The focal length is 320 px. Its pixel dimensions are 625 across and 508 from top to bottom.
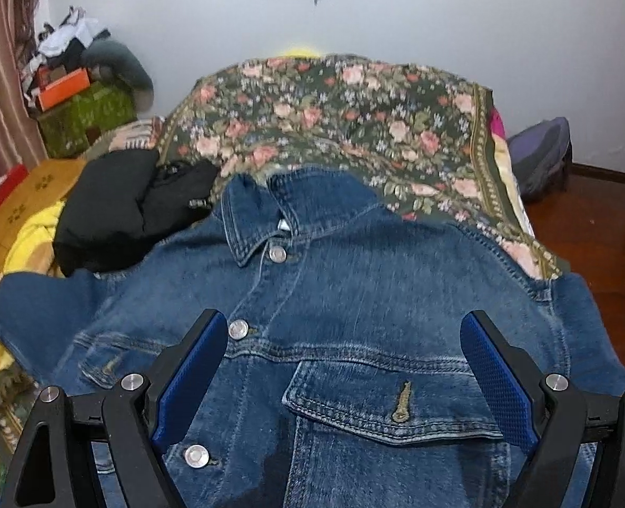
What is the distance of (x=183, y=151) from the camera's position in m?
0.593

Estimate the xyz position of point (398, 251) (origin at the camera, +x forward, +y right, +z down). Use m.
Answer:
(0.281, 0.076, -0.002)

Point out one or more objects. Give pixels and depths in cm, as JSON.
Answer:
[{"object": "grey backpack", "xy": [543, 159], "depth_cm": 108.4}, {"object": "floral bedspread", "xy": [351, 112], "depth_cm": 62.9}, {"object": "black garment", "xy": [108, 208], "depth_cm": 40.0}]

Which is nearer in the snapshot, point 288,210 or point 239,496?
point 239,496

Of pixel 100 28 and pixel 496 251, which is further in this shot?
pixel 100 28

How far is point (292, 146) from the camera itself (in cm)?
46.3

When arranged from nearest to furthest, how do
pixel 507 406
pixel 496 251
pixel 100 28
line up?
pixel 507 406 → pixel 496 251 → pixel 100 28

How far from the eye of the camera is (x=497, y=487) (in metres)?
0.118

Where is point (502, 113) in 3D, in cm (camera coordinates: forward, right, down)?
(128.2, 92.1, -67.9)

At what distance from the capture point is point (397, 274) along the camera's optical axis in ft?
0.875

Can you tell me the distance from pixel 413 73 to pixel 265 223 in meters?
0.551

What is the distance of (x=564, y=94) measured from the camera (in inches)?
43.39

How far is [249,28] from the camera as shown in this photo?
1228 mm

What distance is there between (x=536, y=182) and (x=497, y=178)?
2.782 feet

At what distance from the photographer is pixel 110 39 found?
1159 mm

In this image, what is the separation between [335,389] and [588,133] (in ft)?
6.308

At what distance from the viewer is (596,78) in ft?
3.172

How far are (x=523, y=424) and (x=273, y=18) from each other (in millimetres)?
1586
